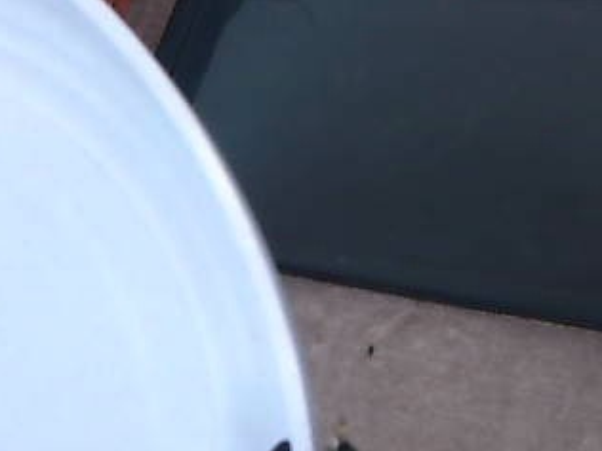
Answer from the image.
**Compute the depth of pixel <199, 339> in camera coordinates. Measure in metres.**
The depth is 0.15 m.

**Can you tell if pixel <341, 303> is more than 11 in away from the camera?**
Yep

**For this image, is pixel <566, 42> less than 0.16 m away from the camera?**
Nope

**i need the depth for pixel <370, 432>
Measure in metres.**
0.33 m.

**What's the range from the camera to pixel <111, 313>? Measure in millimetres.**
160 mm from the camera.

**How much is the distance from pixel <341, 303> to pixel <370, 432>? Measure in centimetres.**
Approximately 6 cm.

